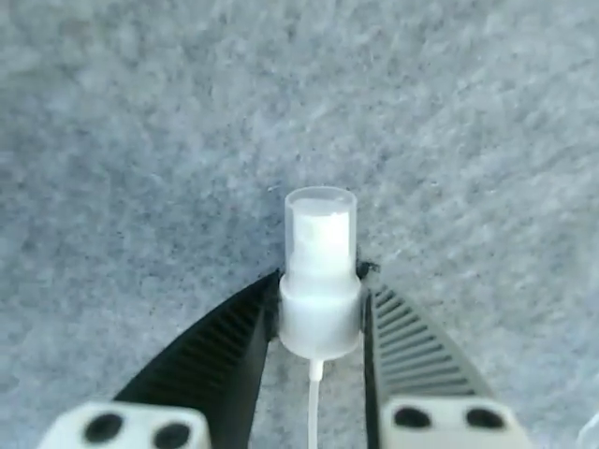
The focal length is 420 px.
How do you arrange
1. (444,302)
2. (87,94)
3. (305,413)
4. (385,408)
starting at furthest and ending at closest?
(305,413)
(444,302)
(87,94)
(385,408)

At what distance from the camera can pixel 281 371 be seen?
0.140 metres

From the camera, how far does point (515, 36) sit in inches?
3.59

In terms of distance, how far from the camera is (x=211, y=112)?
0.323ft

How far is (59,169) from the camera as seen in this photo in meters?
0.105

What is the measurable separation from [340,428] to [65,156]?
127 millimetres

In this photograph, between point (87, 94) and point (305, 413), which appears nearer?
point (87, 94)

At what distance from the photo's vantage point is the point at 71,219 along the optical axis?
4.41 inches

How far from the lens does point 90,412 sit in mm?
76

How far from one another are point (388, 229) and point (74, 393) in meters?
0.119

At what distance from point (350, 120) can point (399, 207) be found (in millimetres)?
27

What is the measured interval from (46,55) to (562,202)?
0.129 m

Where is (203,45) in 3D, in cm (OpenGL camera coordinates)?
(-2.1, 3.8, -9.2)

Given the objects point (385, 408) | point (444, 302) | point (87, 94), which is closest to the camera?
point (385, 408)

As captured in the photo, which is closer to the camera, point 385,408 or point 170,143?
point 385,408

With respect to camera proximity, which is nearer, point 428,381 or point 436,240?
point 428,381

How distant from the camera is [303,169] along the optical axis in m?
0.106

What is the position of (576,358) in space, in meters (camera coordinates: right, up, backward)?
(0.091, -0.044, -0.138)

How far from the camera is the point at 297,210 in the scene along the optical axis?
10.1 cm

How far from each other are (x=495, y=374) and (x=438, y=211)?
6.8 cm

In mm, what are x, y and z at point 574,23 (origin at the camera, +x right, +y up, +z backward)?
(59, 43, -90)

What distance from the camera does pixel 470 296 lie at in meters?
0.126

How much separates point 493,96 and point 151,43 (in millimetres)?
77
